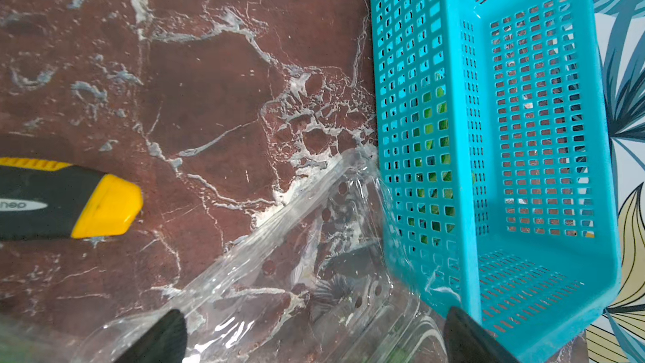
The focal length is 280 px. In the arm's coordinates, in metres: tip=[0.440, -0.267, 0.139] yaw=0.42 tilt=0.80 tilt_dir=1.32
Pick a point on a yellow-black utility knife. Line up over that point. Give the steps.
Yellow-black utility knife: pixel (4, 198)
Where the gripper would land: (221, 259)
Gap right in the image ~ -0.103 m
Gap up in the image ~ 0.039 m
Image right, in the arm's axes = (cos(yaw), sin(yaw)) = (cos(0.42), sin(0.42)) = (0.913, 0.408)
Image up, in the arm's axes = (-sin(yaw), cos(yaw)) = (-0.408, 0.913)
Move = gap right * image right + gap up * image up = -0.103 * (0.913, 0.408) + 0.039 * (-0.408, 0.913) = (-0.110, -0.006) m
Target = tip + move = (0.440, -0.267) + (-0.110, -0.006) = (0.330, -0.273) m
Length of the move = sqrt((-0.110)**2 + (-0.006)**2) = 0.110 m
Already lined up (within 0.02 m)? 0.110 >= 0.02, so no
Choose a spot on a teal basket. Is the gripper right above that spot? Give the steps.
Teal basket: pixel (495, 161)
Where the gripper would land: (221, 259)
Gap right in the image ~ 0.338 m
Gap up in the image ~ 0.080 m
Image right, in the arm's axes = (cos(yaw), sin(yaw)) = (cos(0.42), sin(0.42)) = (0.913, 0.408)
Image up, in the arm's axes = (-sin(yaw), cos(yaw)) = (-0.408, 0.913)
Move = gap right * image right + gap up * image up = 0.338 * (0.913, 0.408) + 0.080 * (-0.408, 0.913) = (0.276, 0.211) m
Target = tip + move = (0.440, -0.267) + (0.276, 0.211) = (0.716, -0.056) m
Length of the move = sqrt(0.276**2 + 0.211**2) = 0.347 m
Lined up (within 0.02 m)? 0.347 >= 0.02, so no
